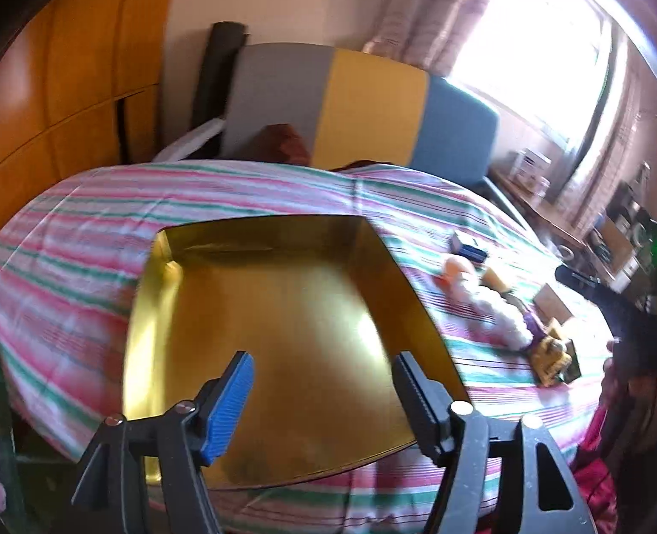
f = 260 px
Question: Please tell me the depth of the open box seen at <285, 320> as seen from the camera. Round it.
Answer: roughly 27 centimetres

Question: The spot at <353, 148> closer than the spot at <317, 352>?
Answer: no

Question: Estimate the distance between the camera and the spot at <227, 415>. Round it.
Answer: roughly 7 centimetres

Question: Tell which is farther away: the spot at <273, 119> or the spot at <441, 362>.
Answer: the spot at <273, 119>

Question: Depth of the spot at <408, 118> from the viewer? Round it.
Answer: roughly 86 centimetres

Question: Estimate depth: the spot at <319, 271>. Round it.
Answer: roughly 33 centimetres

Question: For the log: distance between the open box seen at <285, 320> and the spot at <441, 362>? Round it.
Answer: roughly 16 centimetres

